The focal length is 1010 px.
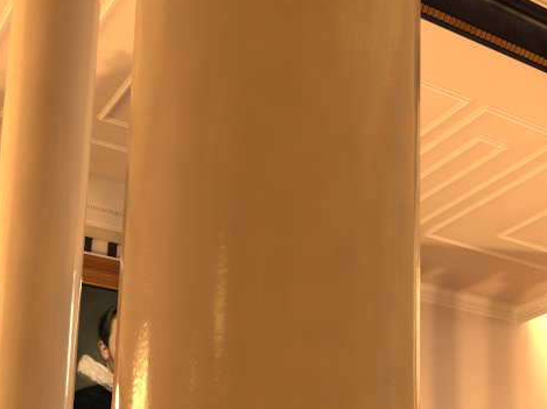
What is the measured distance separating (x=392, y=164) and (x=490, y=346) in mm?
11278

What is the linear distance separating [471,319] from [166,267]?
11291 millimetres

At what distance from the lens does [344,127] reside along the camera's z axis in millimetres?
1172

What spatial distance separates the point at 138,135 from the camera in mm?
1248

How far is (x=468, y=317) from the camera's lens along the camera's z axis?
12070 millimetres

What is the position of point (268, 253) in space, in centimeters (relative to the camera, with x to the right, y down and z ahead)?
(-1, 5, 109)

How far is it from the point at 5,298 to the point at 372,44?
3.35 meters

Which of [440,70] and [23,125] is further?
[440,70]

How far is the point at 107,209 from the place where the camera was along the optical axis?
973cm

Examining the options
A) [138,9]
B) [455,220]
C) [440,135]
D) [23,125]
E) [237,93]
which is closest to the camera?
[237,93]

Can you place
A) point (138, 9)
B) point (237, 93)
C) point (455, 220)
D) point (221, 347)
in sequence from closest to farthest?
point (221, 347) → point (237, 93) → point (138, 9) → point (455, 220)

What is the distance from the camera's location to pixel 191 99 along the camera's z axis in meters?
1.19

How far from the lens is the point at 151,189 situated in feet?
3.90

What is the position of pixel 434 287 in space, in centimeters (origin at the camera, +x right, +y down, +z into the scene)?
(184, 91, 1191)

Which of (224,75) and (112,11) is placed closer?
(224,75)

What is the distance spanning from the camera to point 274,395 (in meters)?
1.03

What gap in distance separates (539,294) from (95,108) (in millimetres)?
5808

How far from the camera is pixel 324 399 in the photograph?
1040 mm

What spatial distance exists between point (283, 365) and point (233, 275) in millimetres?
109

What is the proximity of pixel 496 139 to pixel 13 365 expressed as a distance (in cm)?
546

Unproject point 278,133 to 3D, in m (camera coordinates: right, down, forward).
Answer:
(0.01, -0.07, 1.15)

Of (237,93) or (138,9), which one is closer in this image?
(237,93)

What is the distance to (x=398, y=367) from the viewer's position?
3.66 feet
